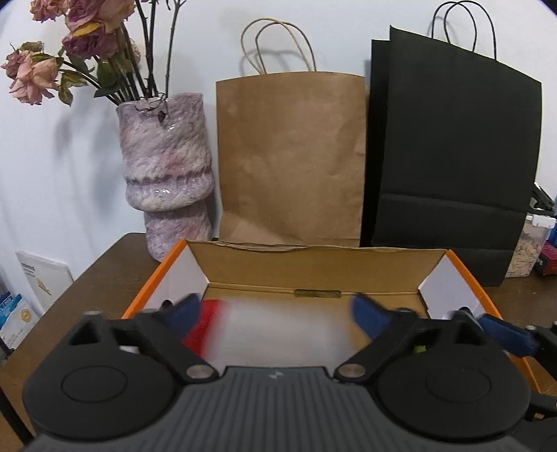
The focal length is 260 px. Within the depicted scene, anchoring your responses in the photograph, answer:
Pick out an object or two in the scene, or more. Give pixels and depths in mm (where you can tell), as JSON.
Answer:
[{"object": "blurred clear container", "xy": [279, 333]}, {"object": "orange-edged box", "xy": [158, 278], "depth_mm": 227}]

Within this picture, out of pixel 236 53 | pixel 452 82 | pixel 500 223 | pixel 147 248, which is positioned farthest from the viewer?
pixel 147 248

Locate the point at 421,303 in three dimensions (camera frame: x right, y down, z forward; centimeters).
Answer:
(18.2, 9.0, 28.3)

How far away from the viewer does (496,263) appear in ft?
0.926

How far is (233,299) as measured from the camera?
30.0 centimetres

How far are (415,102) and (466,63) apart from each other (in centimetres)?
9.7

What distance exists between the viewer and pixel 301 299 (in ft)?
0.990

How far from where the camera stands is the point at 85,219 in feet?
1.627

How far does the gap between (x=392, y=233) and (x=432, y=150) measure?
0.365ft

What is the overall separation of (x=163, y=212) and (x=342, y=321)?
10.44 inches

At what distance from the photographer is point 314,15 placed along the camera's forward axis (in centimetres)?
27.2

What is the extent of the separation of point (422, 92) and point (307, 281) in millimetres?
259

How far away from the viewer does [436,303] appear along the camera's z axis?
0.255m

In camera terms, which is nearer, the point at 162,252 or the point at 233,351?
the point at 233,351

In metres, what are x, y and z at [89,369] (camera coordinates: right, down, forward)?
(-0.050, 0.037, 0.048)

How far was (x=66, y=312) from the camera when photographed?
0.252 m

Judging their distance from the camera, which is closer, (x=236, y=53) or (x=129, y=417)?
(x=129, y=417)

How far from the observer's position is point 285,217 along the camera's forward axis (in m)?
0.343
